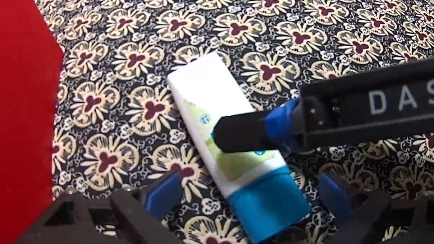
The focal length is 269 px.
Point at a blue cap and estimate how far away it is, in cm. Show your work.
Pixel: (270, 204)
Edges: (239, 221), (298, 187)
Apparent size = √((298 - 239)² + (221 - 187)²) = 68 px
Actual size ≈ 3.6 cm
Distance from the camera = focal length × actual size / apparent size = 269 × 3.6 / 68 = 14.2 cm
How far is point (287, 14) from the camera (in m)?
0.231
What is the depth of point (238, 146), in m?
0.121
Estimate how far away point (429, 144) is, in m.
0.178
